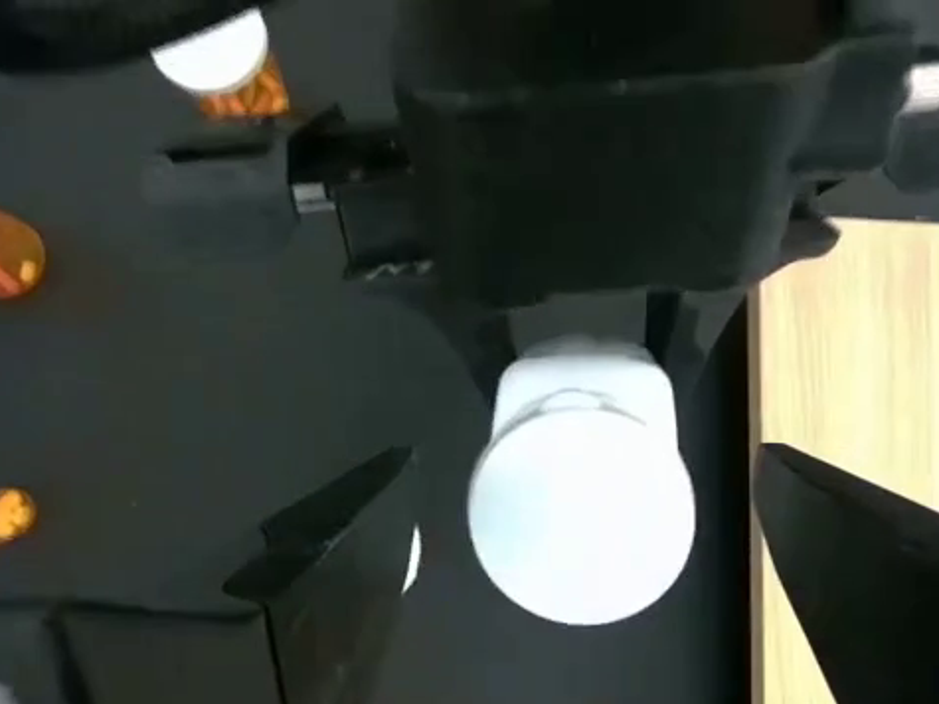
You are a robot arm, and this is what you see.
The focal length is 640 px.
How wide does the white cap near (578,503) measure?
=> Approximately 3.8cm.
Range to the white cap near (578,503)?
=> Roughly 10.8cm.
